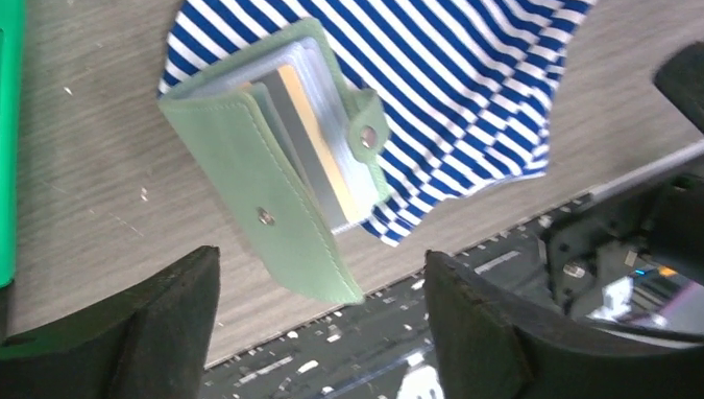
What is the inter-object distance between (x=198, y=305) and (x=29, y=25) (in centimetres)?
14.5

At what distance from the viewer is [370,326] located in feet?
0.971

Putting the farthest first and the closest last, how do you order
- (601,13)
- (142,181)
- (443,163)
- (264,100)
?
(601,13) → (443,163) → (142,181) → (264,100)

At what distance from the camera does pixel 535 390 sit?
2.87 inches

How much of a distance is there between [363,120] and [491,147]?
8.1cm

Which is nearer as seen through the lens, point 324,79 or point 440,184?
point 324,79

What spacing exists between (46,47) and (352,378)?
0.849ft

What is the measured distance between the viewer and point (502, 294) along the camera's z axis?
0.105 metres

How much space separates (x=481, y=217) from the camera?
11.58 inches

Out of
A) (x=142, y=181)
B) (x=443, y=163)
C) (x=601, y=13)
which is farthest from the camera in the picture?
(x=601, y=13)

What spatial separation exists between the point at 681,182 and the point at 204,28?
12.80 inches

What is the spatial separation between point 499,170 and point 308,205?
129 mm

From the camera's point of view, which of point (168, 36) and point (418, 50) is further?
point (418, 50)

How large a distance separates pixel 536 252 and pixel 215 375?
230 millimetres

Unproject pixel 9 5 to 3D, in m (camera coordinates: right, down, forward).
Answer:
(-0.117, -0.066, 0.147)

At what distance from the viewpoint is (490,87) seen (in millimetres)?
240

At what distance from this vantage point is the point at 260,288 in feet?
0.851

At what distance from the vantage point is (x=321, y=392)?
0.303m

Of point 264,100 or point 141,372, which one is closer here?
point 141,372

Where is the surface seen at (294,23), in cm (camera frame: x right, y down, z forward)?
(-2.6, -7.9, 20.4)

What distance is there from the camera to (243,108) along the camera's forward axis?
15.3 cm

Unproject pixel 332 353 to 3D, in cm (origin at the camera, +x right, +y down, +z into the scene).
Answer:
(-1.3, 10.1, 29.4)

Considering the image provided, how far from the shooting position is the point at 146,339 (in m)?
0.089
